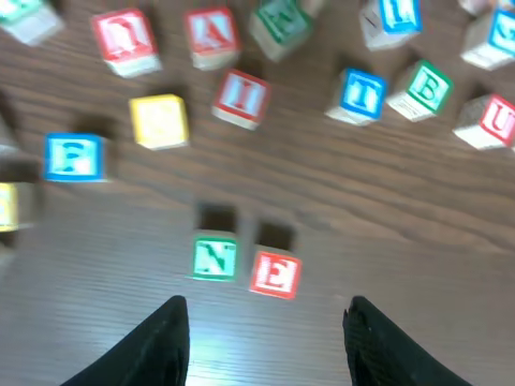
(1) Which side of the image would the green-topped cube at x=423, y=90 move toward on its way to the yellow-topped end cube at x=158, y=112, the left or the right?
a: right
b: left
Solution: b
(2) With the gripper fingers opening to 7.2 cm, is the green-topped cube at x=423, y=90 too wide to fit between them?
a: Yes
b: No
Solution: b
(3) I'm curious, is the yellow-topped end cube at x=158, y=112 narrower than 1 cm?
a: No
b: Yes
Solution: a
